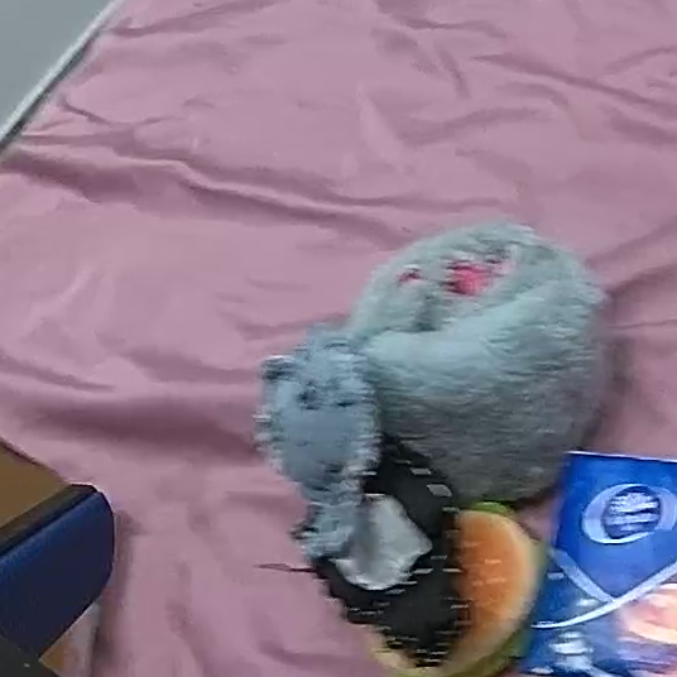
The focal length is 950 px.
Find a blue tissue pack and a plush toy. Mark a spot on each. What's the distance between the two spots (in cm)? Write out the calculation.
Blue tissue pack: pixel (627, 605), depth ≈ 24.5 cm
Plush toy: pixel (459, 383), depth ≈ 27.0 cm
Gap in the image plane ≈ 7.6 cm
Depth gap = 27.0 - 24.5 = 2.5 cm
Total distance = √(gap in the image plane² + depth gap²) = √(7.6² + 2.5²) = 8.0 cm
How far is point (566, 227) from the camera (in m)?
0.374
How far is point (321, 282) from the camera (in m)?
0.414
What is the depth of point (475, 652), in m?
0.253
